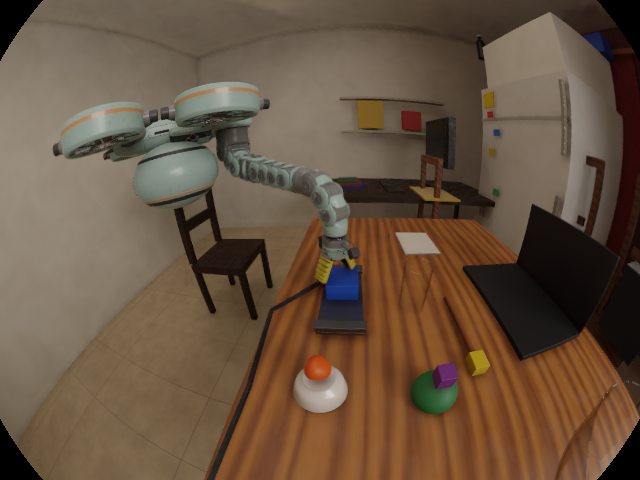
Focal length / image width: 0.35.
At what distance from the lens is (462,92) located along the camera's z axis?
2.189m

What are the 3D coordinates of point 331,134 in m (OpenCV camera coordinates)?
(0.155, -1.425, 2.752)

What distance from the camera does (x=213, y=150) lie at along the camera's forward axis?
118.19 inches

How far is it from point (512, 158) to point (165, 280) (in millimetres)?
3610

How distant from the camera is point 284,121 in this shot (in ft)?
8.977

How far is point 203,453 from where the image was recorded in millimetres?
621

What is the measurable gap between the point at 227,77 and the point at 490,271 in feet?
12.276

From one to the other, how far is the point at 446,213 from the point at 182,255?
12.860ft

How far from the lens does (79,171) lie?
1.050 m

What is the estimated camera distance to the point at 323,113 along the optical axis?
2.638 meters

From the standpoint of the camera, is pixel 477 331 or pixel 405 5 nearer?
pixel 477 331

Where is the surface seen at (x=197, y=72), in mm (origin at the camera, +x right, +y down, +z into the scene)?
(-1966, -2688, 2438)

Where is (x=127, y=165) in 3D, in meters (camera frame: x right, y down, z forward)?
(-2.071, -0.802, 1.642)

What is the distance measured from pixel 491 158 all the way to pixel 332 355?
2.103 m

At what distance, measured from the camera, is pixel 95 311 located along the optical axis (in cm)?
123.2

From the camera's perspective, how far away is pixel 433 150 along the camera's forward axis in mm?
1841

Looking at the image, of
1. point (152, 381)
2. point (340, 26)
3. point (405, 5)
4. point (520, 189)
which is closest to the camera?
point (152, 381)

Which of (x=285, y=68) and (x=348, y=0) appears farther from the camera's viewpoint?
(x=285, y=68)

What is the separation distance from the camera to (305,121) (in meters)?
2.711

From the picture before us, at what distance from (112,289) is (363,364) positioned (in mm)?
2442

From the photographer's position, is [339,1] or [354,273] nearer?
[354,273]

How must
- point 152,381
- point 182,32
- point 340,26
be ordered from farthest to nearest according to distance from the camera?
point 340,26 > point 182,32 > point 152,381

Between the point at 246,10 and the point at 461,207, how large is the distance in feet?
12.980
